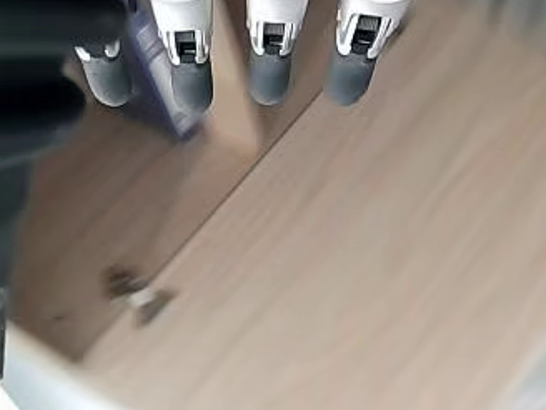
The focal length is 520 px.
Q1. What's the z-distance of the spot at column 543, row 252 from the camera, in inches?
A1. About 28.0 inches from the camera.

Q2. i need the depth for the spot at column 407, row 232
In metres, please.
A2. I'd say 0.699 metres.

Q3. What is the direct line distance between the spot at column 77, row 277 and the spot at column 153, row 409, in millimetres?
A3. approx 184 millimetres

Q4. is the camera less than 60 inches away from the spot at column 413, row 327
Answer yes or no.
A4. Yes

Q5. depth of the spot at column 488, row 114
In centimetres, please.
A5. I'd say 77.4 centimetres.

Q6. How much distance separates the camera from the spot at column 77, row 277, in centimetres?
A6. The camera is 62.6 centimetres from the spot at column 77, row 277.

